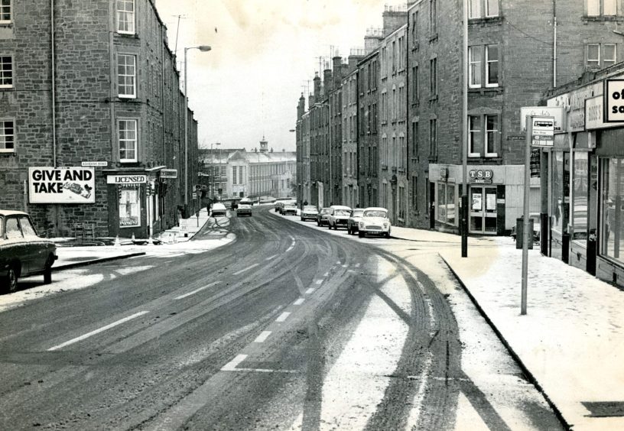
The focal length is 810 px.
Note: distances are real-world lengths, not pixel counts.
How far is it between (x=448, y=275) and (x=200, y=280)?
22.3ft

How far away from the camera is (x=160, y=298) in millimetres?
17188

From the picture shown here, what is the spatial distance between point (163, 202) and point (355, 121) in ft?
95.3

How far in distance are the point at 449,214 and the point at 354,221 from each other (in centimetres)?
545

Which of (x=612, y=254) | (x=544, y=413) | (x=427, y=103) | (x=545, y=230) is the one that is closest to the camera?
(x=544, y=413)

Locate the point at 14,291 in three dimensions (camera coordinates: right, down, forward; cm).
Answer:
(-675, 173, 1834)

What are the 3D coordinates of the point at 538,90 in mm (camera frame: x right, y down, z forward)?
(11567, -6379, 41188)

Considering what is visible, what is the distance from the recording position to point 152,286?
1945 centimetres

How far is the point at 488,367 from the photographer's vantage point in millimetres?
10453

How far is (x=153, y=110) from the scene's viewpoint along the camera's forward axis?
45500 millimetres

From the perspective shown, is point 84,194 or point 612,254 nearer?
point 612,254

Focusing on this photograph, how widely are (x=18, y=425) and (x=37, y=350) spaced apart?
3893mm

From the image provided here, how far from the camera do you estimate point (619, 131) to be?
61.1 ft

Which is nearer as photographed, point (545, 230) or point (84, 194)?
point (545, 230)

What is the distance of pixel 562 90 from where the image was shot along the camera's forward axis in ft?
81.3

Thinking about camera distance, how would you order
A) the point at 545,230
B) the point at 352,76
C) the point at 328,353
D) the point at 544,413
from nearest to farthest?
the point at 544,413, the point at 328,353, the point at 545,230, the point at 352,76

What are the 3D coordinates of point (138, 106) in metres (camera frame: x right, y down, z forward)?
(-8.83, -5.56, 41.16)

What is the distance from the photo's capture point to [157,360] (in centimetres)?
1075

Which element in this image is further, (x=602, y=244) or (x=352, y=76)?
(x=352, y=76)

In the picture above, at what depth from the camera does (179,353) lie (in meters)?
11.2

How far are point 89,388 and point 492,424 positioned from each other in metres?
4.49

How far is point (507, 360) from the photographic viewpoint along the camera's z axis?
10.9 meters

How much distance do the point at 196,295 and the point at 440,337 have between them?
6.81m
